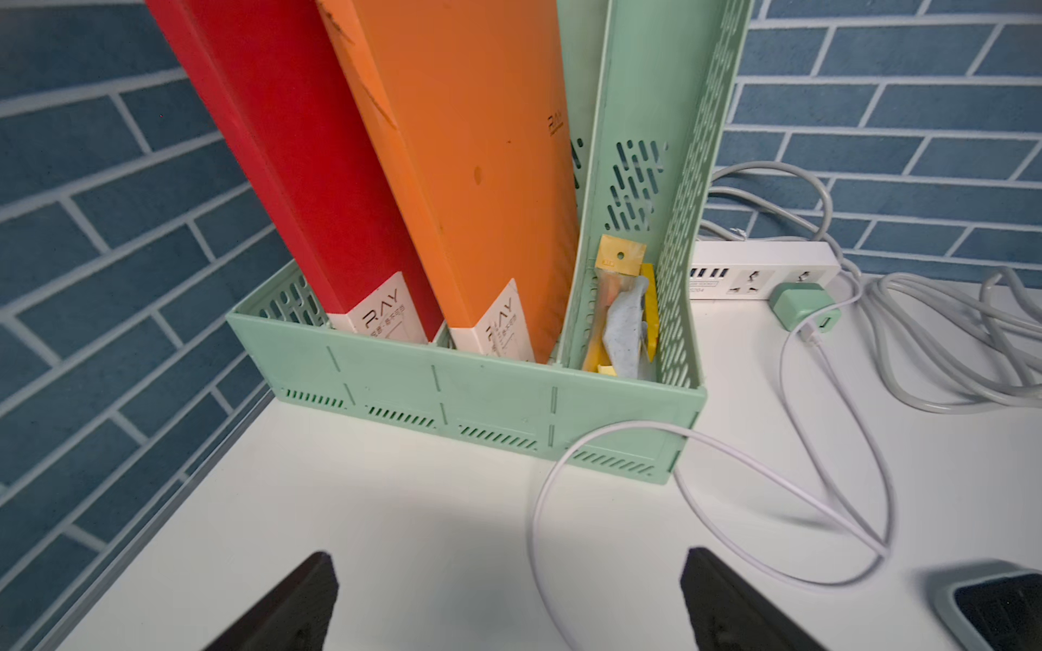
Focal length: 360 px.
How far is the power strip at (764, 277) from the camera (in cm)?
35.4
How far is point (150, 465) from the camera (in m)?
0.29
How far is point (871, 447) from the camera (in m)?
0.27
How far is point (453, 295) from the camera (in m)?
0.21
